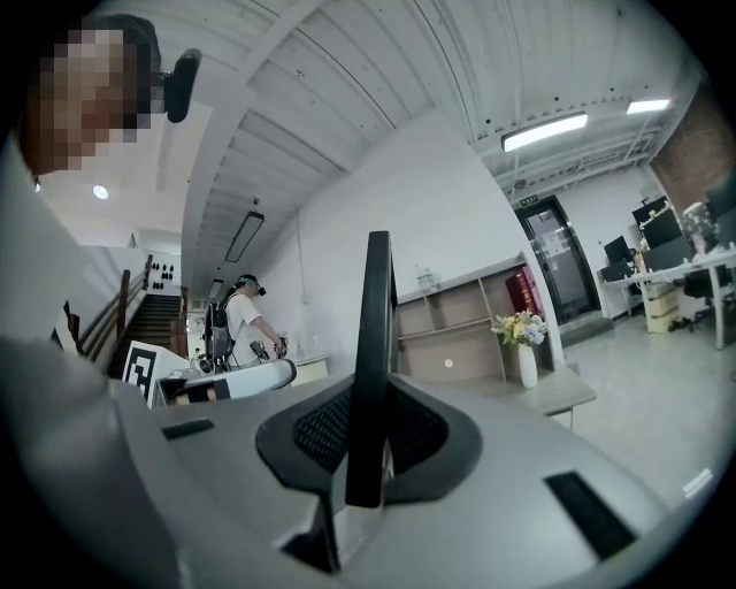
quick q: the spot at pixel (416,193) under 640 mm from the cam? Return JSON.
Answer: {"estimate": false}
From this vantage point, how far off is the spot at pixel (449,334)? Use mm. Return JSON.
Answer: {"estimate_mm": 984}
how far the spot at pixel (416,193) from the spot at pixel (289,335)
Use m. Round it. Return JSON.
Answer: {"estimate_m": 2.06}
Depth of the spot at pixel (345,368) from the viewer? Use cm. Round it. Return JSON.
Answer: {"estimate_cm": 145}
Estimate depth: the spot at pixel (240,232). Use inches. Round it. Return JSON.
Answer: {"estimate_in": 69}
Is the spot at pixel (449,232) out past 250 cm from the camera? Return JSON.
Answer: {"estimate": false}
